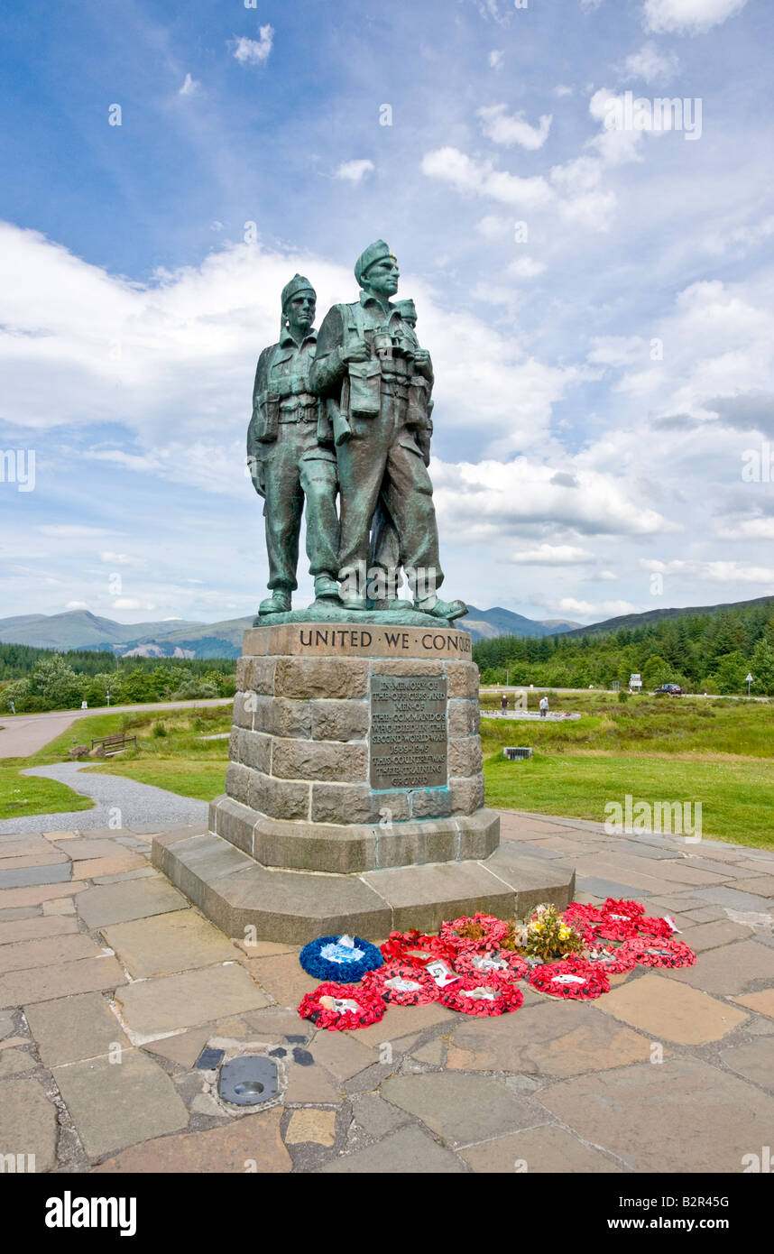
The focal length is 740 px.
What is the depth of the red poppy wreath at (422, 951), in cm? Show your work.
Edges: (380, 945), (455, 955)
Real size ≈ 39.6 cm
Apparent size = √((455 - 380)² + (955 - 945)²) = 76 px
Depth = focal length × real size / apparent size = 740 × 39.6 / 76 = 385.6 cm
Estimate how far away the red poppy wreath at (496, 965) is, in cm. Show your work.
Edges: (456, 958), (528, 970)
Real size ≈ 36.9 cm
Apparent size = √((528 - 456)² + (970 - 958)²) = 73 px
Depth = focal length × real size / apparent size = 740 × 36.9 / 73 = 374.1 cm
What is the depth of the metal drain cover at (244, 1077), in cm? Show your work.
Edges: (217, 1081), (279, 1081)
Real size ≈ 22.6 cm
Apparent size = 279 - 217 = 62 px
Depth = focal length × real size / apparent size = 740 × 22.6 / 62 = 269.7 cm
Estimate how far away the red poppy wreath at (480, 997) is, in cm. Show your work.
Edges: (438, 996), (523, 996)
Real size ≈ 39.2 cm
Apparent size = 523 - 438 = 85 px
Depth = focal length × real size / apparent size = 740 × 39.2 / 85 = 341.3 cm
